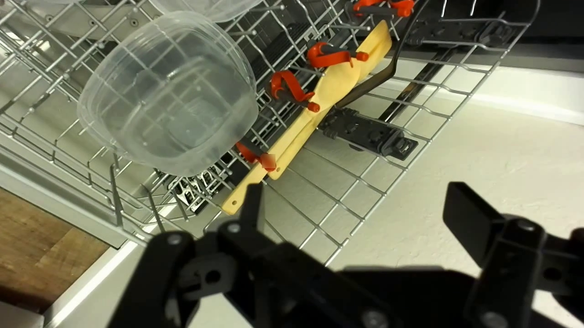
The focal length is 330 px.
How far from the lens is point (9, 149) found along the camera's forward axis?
0.65 meters

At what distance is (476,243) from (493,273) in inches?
2.08

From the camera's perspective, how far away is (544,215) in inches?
16.65

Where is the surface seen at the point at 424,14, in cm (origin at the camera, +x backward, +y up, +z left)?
(-54.0, 24.4, -20.9)

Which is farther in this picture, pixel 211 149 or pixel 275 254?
pixel 211 149

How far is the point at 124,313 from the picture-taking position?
0.08 m

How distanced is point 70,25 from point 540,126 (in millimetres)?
622

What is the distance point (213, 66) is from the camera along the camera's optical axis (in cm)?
34.2

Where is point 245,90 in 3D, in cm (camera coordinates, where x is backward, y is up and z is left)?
(-36.5, 8.1, 5.3)

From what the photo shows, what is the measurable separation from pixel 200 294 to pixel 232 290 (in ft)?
0.04

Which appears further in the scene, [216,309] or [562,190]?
[216,309]

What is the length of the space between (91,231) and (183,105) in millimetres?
594

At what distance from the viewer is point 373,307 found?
0.236 feet

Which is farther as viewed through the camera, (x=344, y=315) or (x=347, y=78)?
(x=347, y=78)

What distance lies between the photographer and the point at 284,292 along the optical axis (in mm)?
86

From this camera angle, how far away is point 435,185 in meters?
0.52

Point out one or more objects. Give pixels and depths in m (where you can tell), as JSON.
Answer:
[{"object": "dark curved utensil", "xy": [388, 75], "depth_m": 0.470}, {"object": "transparent plastic container", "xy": [182, 90]}]

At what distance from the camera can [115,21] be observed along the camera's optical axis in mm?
355
